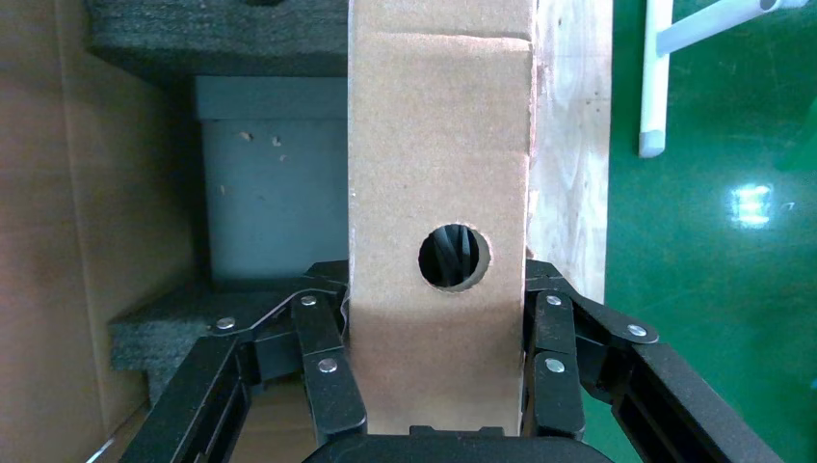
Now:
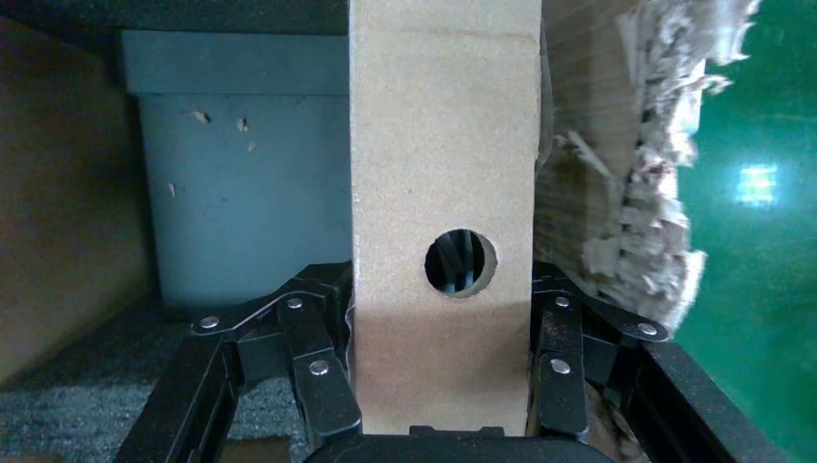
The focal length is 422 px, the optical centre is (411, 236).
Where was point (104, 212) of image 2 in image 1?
[173, 206]
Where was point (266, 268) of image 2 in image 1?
[291, 250]
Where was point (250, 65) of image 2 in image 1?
[285, 98]
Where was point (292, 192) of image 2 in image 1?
[312, 191]
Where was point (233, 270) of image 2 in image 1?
[266, 252]
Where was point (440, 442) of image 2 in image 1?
on the gripper
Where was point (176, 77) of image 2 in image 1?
[232, 107]
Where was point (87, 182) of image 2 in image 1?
[164, 183]
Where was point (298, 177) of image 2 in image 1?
[317, 179]
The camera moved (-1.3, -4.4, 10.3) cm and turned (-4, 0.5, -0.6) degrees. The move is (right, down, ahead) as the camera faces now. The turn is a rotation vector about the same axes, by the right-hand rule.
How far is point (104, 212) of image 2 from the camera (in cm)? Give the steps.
Same point in image 1: (173, 206)
Lens distortion: small
Corrected for the turn = (173, 206) rotated by (4, -0.5, 0.6) degrees = (167, 173)
Shift in x = 167 - 104 = 63 px
Pixels from centre = 167 - 411 = -244 px
Depth = (focal length * move right - pixels from centre * move ahead) / shift = (422 * (-1.3) - (-244) * 10.3) / 63 = (-548.6 - (-2513.2)) / 63 = 1964.6 / 63 = 31.2 cm
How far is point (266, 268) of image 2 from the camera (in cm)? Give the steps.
Same point in image 1: (291, 250)
Lens distortion: small
Corrected for the turn = (291, 250) rotated by (4, -0.5, 0.6) degrees = (287, 219)
Shift in y = 219 - 268 = -49 px
Pixels from centre = 219 - 236 = -17 px
Depth = (focal length * move down - pixels from centre * move ahead) / shift = (422 * (-4.4) - (-17) * 10.3) / (-49) = (-1856.8 - (-175.1)) / (-49) = -1681.7 / (-49) = 34.3 cm
